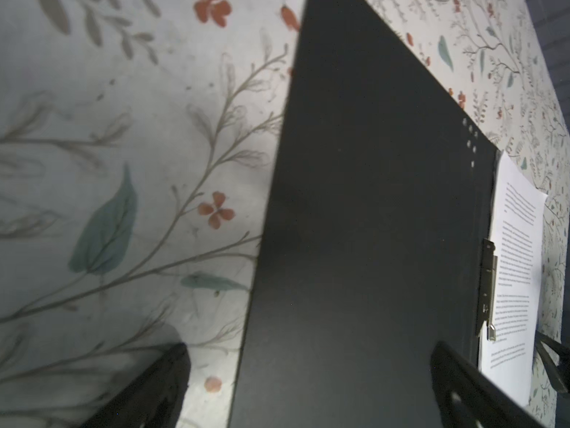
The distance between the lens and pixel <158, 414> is nine centimetres.
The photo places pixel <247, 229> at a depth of eleven centimetres.
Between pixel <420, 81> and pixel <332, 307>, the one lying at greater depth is pixel <420, 81>.
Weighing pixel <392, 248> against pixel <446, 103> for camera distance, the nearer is pixel <392, 248>.
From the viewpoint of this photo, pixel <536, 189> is thirty-seven centimetres away.
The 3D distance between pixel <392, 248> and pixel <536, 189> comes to forty-one centimetres.
